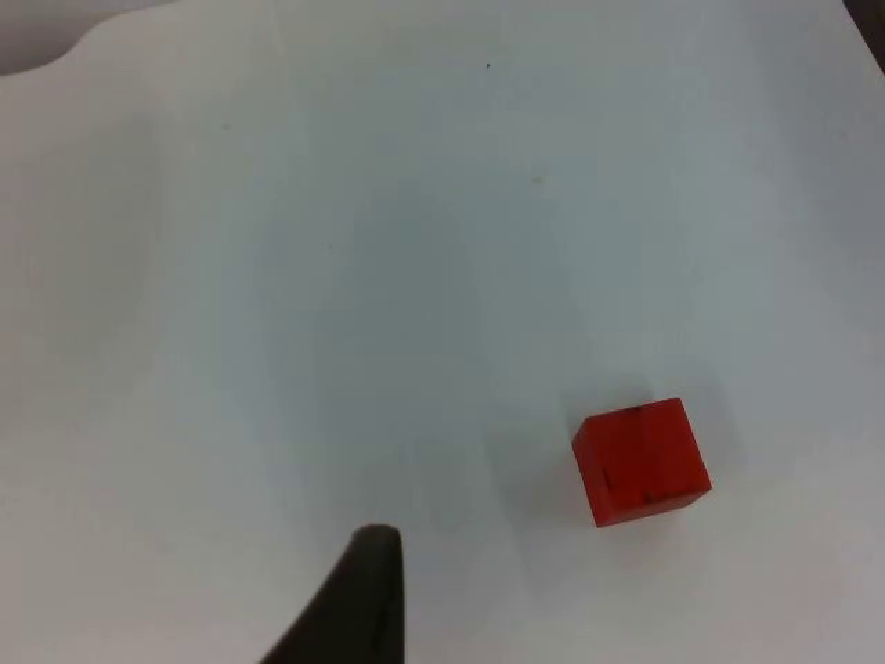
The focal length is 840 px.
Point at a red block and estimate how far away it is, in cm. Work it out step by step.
Pixel: (638, 455)
Endpoints: (582, 475), (696, 447)
Span in the image = sqrt((696 - 582)^2 + (475 - 447)^2) = 117 px
True span ≈ 6.1 cm
Distance from the camera = focal length * true span / span in the image = 840 * 6.1 / 117 = 43.8 cm
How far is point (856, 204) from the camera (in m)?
0.52
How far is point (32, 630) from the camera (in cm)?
43.6
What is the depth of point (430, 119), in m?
0.55
